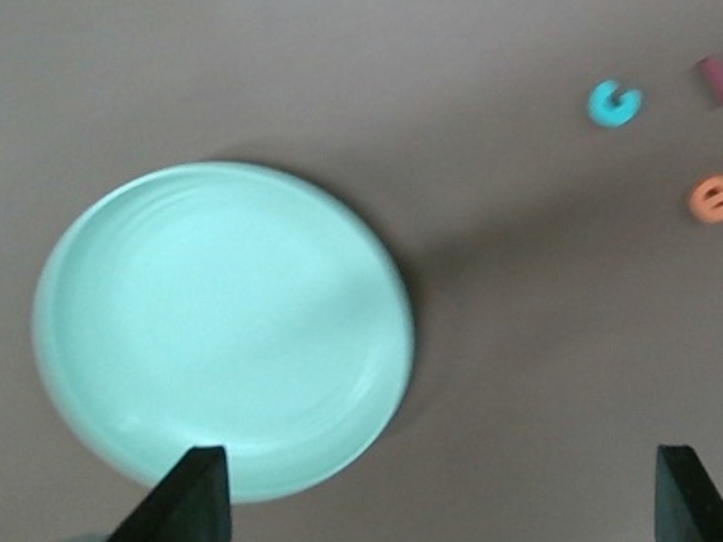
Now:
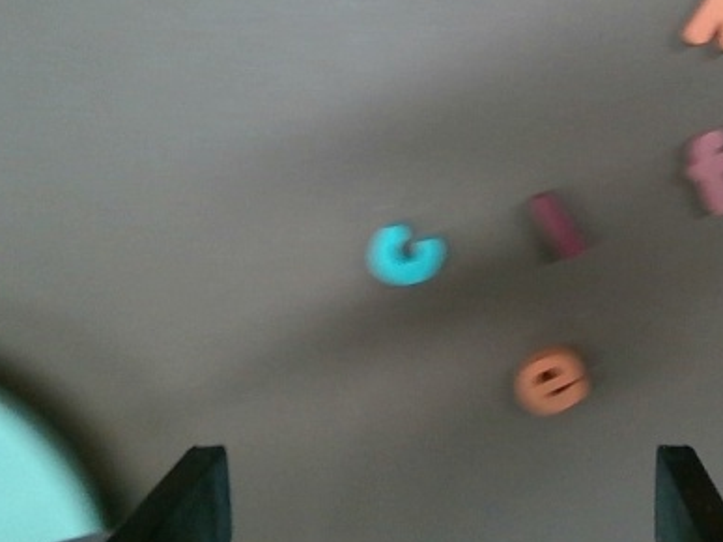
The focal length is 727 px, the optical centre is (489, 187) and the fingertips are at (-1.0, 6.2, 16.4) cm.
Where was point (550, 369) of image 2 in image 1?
[714, 187]
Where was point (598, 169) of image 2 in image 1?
out of view
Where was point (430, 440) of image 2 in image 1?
[628, 243]
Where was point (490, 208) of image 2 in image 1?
[673, 67]
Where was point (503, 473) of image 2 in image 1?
[680, 268]
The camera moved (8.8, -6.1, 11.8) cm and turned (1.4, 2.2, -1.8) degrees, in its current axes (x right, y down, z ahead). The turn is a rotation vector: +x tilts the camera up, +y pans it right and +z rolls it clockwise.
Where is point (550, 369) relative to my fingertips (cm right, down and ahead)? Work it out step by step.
In image 1: (714, 187)
Lens distortion: small
With the camera's turn undone = (714, 187) rotated by (-1.4, -2.2, 1.8) degrees = (683, 211)
Shift in y = 211 - 369 = -158 px
Pixels from centre = 211 - 187 = 24 px
Depth = (focal length × move down - pixels from centre × move ahead) / shift = (727 × (-6.1) - 24 × 11.8) / (-158) = (-4434.7 - 283.2) / (-158) = -4717.9 / (-158) = 29.9 cm
Right of the camera = (x - centre x) × depth / focal length = (550 - 489) × 29.9 / 727 = 2.5 cm
Down from the camera = (y - centre y) × depth / focal length = (369 - 187) × 29.9 / 727 = 7.5 cm
Offset = (right, down, depth) - fingertips = (2.5, 7.5, 29.9) - (-1.0, 6.2, 16.4) = (3.5, 1.3, 13.5) cm
Would closing now pinch that exact spot? no
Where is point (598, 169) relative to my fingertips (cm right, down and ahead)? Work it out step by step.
In image 1: out of view, so can't triangulate
Depth ≈ 28.5 cm
Right of the camera = (x - centre x) × depth / focal length = (598 - 489) × 28.5 / 727 = 4.3 cm
Down from the camera = (y - centre y) × depth / focal length = (169 - 187) × 28.5 / 727 = -0.7 cm
Offset = (right, down, depth) - fingertips = (4.3, -0.7, 28.5) - (-1.0, 6.2, 16.4) = (5.3, -6.9, 12.1) cm
Would closing now pinch that exact spot? no
